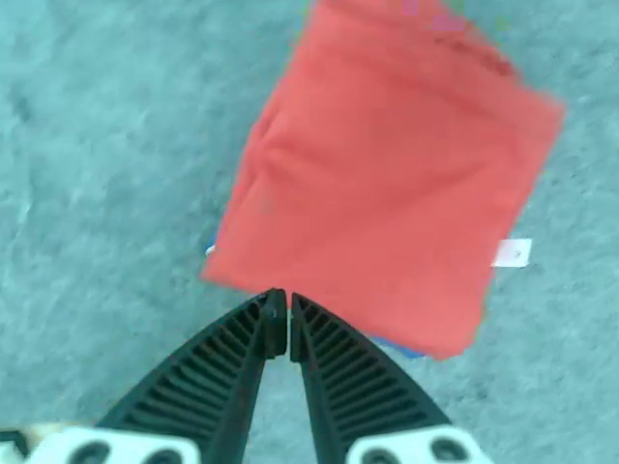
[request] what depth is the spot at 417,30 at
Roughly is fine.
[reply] ~0.22 meters
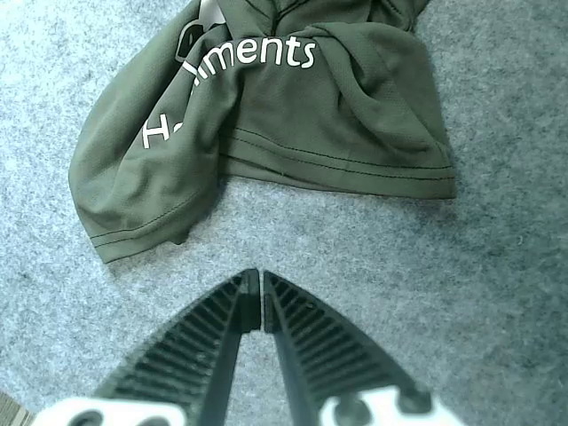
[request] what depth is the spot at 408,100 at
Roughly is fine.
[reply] ~0.23 meters
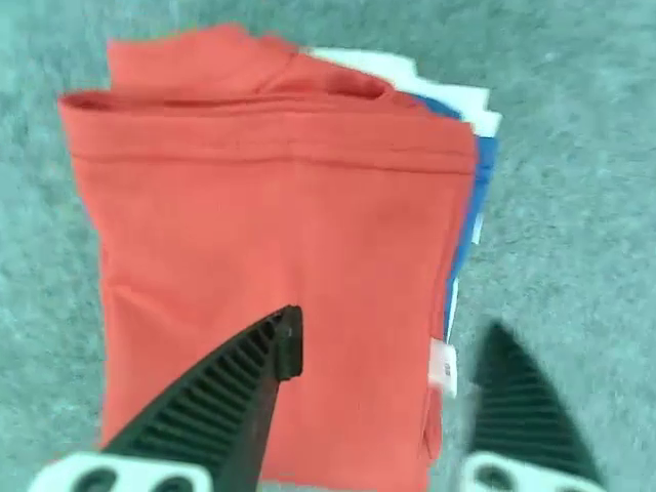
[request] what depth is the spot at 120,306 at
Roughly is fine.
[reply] ~0.18 meters
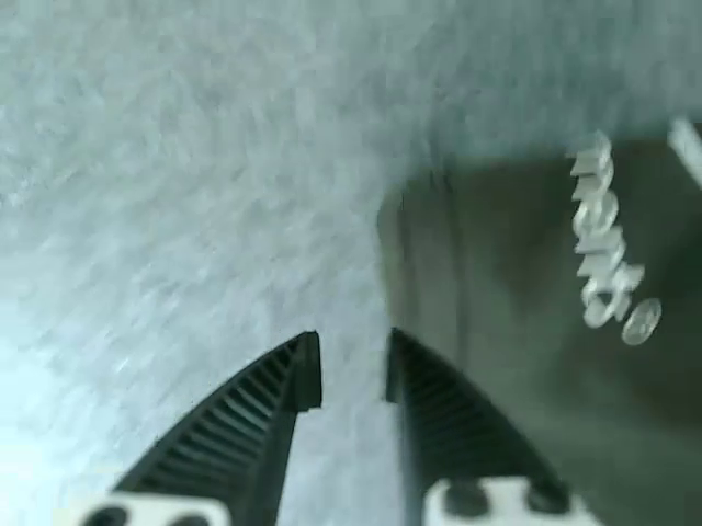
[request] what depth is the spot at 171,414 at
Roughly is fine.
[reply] ~0.25 meters
